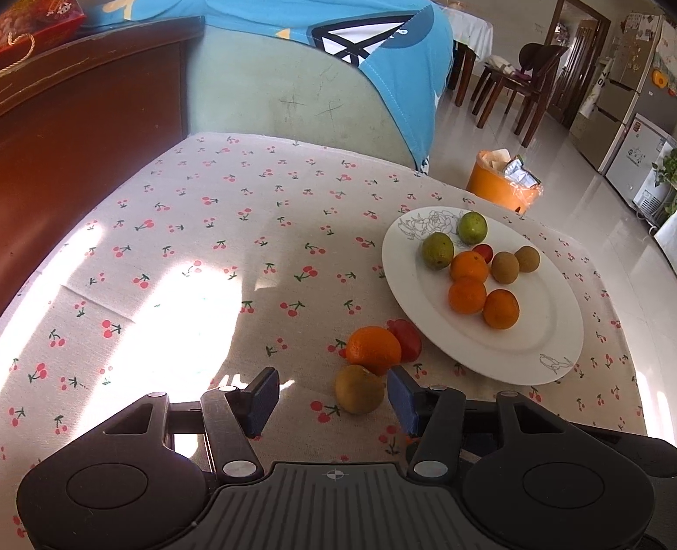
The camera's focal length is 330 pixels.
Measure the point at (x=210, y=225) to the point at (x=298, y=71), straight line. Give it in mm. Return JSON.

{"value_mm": 209}

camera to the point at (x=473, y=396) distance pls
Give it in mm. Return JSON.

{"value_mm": 193}

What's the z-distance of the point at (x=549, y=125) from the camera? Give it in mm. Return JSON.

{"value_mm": 2900}

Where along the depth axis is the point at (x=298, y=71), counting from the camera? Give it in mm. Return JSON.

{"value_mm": 320}

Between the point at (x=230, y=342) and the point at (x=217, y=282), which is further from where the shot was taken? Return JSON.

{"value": "point at (x=217, y=282)"}

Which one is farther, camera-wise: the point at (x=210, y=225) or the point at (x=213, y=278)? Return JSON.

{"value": "point at (x=210, y=225)"}

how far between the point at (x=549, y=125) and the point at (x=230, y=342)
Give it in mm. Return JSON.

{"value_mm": 4092}

